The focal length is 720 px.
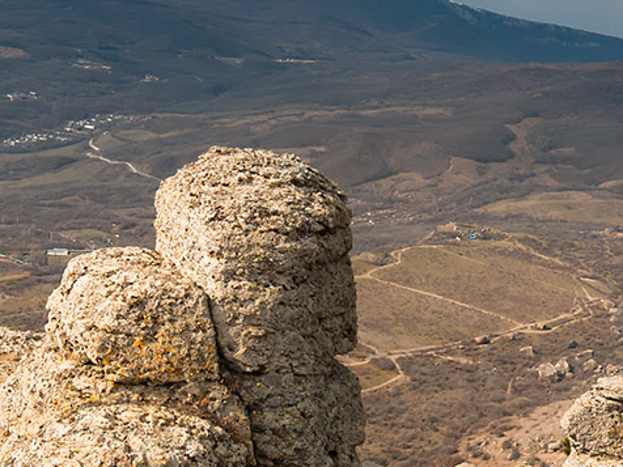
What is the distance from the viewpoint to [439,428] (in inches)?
2518

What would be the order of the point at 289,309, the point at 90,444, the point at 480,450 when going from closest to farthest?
the point at 90,444
the point at 289,309
the point at 480,450

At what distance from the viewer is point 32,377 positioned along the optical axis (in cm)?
940

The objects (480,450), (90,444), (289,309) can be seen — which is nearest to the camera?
(90,444)

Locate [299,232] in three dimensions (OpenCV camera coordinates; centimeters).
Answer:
(-19, 1, 969)

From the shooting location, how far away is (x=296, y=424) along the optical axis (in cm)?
954

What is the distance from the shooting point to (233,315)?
30.3ft

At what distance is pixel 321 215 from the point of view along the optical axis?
995 cm

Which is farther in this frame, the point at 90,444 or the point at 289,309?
the point at 289,309

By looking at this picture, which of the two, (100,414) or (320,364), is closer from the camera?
(100,414)

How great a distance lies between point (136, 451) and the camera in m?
7.90

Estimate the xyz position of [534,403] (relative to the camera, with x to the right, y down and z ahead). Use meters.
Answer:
(21.42, 16.62, 69.51)

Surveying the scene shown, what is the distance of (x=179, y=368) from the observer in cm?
879

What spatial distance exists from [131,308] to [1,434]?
3.00 m

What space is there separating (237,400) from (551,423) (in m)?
55.4

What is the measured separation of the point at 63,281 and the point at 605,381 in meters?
15.2

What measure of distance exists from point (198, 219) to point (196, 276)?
783 millimetres

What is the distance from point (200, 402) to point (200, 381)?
258 millimetres

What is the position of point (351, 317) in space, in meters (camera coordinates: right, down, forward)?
(0.59, 1.31, 10.95)

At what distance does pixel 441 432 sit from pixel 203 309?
57.7 metres

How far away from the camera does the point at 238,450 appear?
8.66 m

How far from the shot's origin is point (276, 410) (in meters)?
9.44

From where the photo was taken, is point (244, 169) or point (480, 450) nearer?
point (244, 169)
